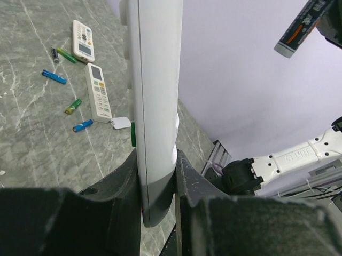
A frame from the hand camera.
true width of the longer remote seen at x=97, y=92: 3.8 centimeters
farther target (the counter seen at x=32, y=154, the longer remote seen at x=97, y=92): the longer remote
